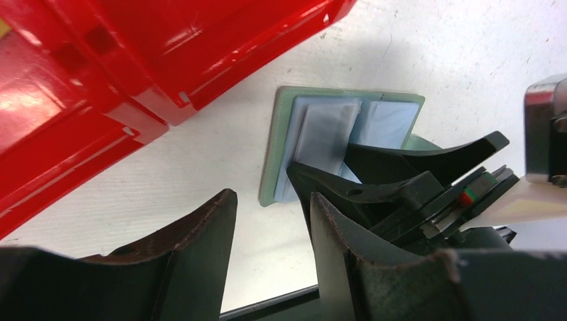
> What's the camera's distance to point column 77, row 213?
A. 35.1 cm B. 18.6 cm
B
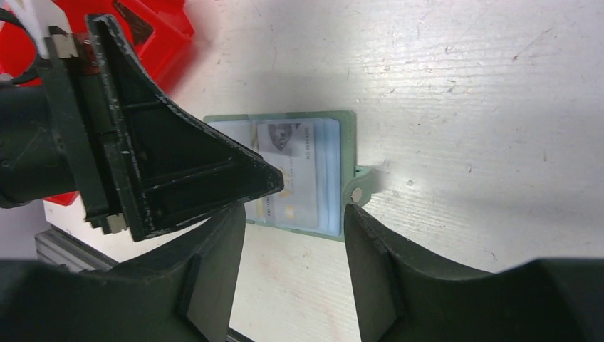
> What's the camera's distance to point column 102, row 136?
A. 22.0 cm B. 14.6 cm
B
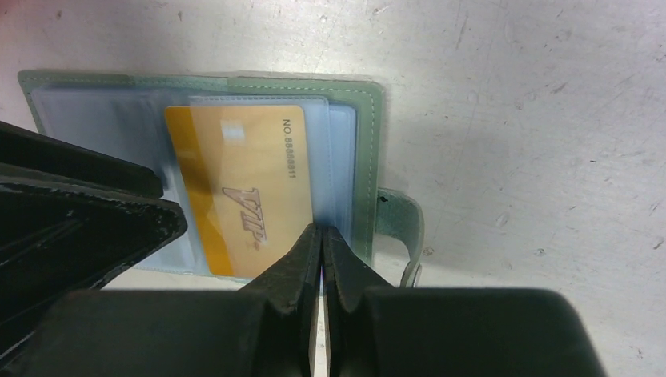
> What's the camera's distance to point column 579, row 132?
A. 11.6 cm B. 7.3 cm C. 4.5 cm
A
